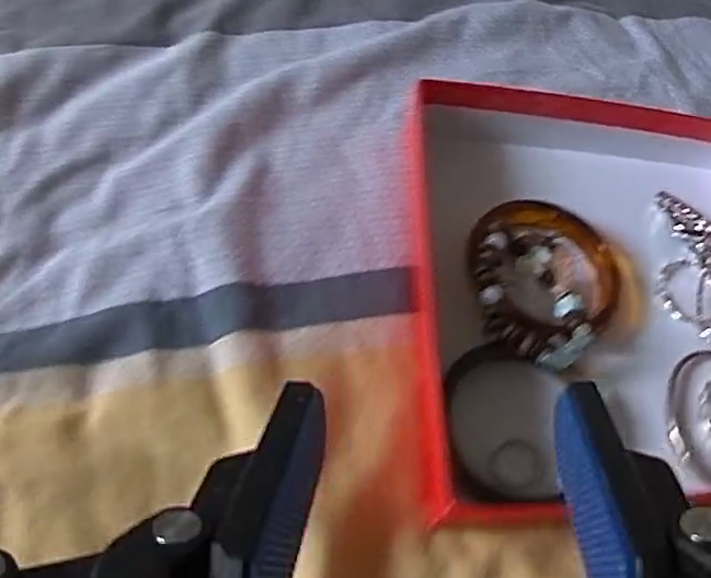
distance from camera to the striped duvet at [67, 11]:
373 millimeters
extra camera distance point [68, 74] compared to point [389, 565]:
114 millimeters
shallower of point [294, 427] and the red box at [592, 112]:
point [294, 427]
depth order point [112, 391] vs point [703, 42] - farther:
point [703, 42]
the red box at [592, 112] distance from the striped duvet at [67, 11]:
323 millimeters
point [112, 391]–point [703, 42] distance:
461 millimeters
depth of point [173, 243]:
290 millimeters
